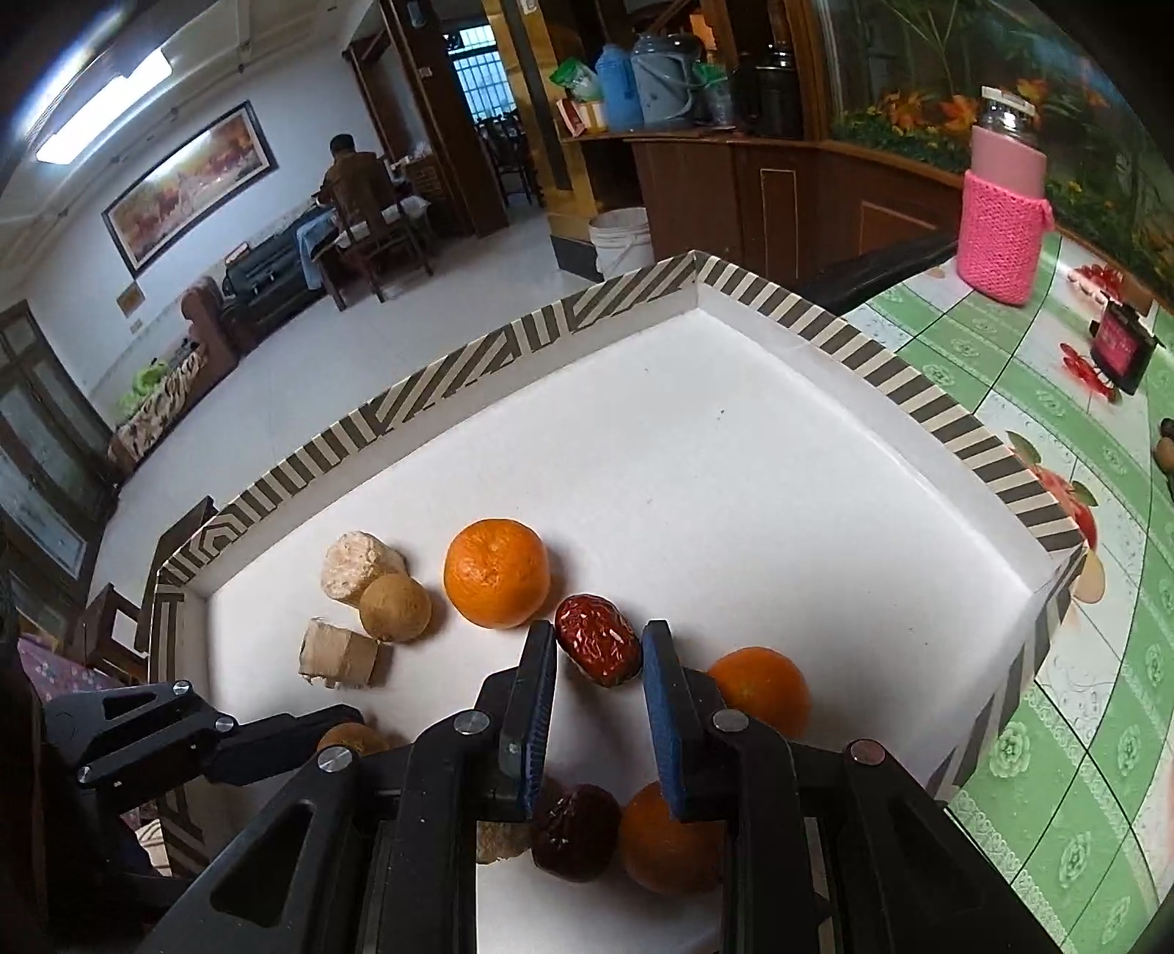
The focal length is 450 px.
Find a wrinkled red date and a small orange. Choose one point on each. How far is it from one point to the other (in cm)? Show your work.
Wrinkled red date: at (596, 637), depth ≈ 12.2 cm
Small orange: at (666, 856), depth ≈ 7.7 cm
Difference across the image ≈ 4.3 cm
Depth difference = 12.2 - 7.7 = 4.5 cm
Straight-line distance = sqrt(difference across the image^2 + depth difference^2) = sqrt(4.3^2 + 4.5^2) = 6.2 cm
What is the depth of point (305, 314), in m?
3.04
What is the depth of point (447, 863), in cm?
4.7
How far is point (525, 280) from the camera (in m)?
2.15
